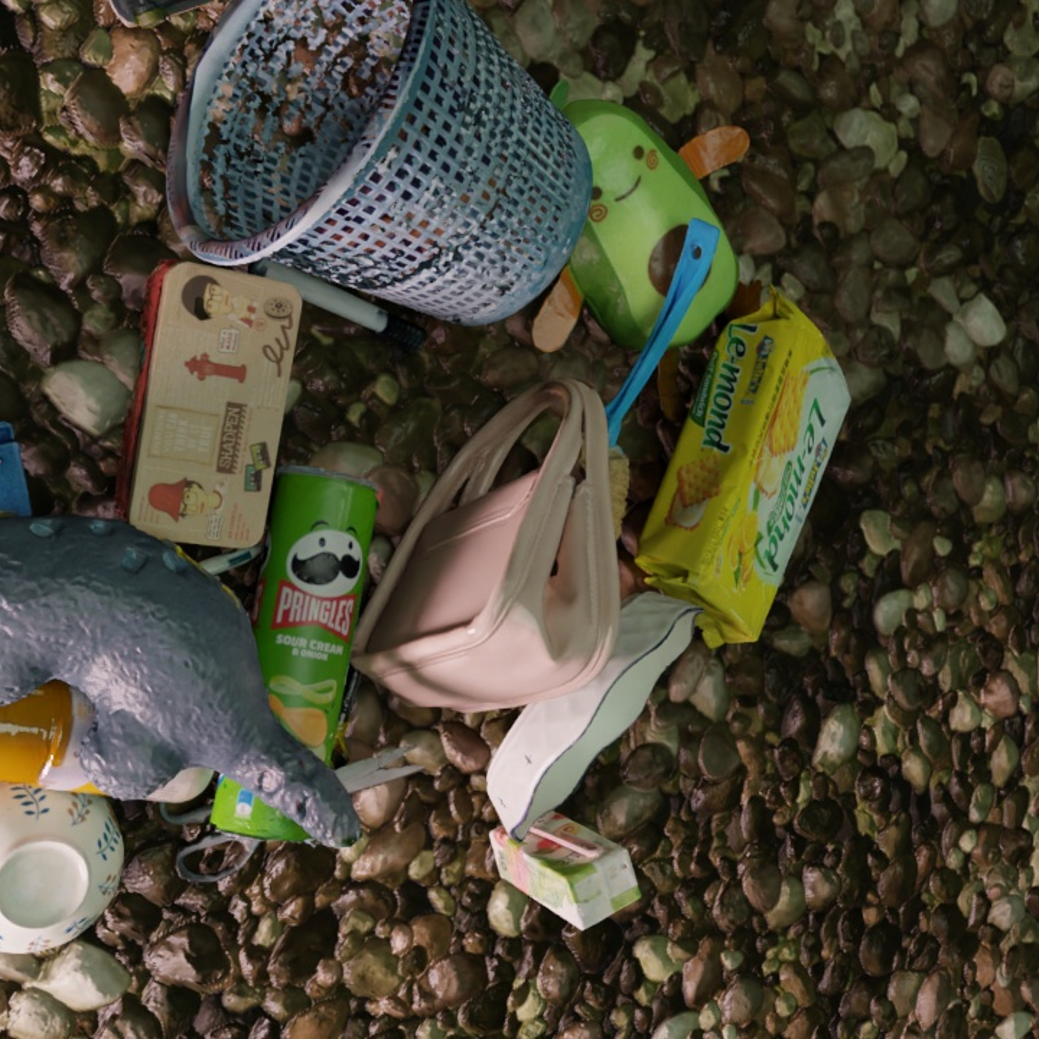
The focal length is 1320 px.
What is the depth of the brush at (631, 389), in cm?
92.0
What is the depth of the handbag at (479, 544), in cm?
86.7
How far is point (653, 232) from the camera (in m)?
0.906
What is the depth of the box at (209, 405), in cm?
82.7
